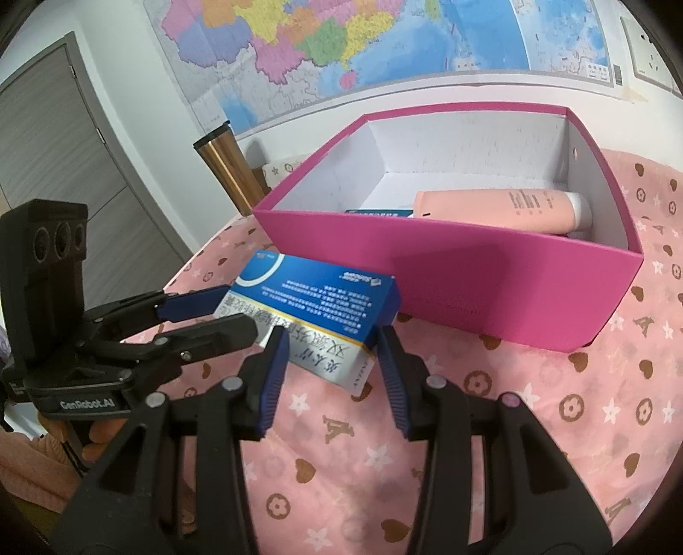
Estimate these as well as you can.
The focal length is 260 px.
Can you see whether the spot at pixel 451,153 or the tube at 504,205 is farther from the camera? spot at pixel 451,153
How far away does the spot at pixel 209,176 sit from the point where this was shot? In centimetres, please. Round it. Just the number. 80
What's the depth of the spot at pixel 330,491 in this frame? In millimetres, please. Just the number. 129
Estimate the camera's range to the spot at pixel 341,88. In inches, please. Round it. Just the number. 14
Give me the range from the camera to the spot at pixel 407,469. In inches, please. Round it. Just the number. 5
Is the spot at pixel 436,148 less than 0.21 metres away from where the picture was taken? No
